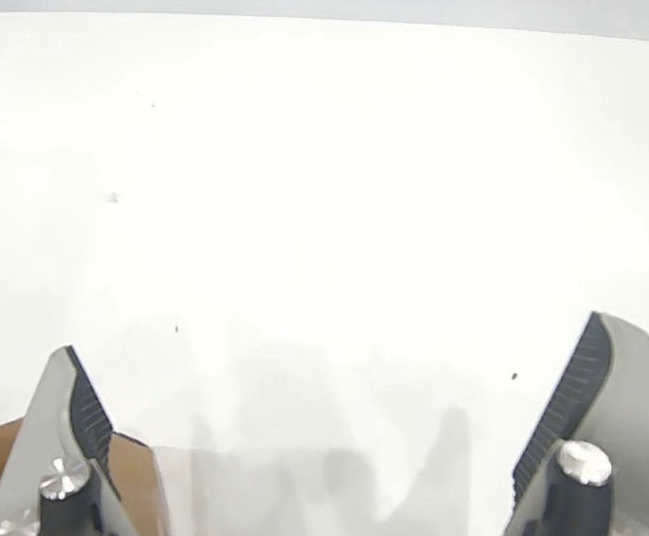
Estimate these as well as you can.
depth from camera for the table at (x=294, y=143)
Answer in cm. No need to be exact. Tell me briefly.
Measured from the camera, the table at (x=294, y=143) is 32 centimetres away.

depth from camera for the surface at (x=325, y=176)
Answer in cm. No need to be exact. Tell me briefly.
Measured from the camera, the surface at (x=325, y=176) is 30 centimetres away.

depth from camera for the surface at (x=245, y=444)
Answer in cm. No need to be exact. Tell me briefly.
Measured from the camera, the surface at (x=245, y=444) is 22 centimetres away.

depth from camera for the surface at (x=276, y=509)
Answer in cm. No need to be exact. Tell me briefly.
Measured from the camera, the surface at (x=276, y=509) is 20 centimetres away.

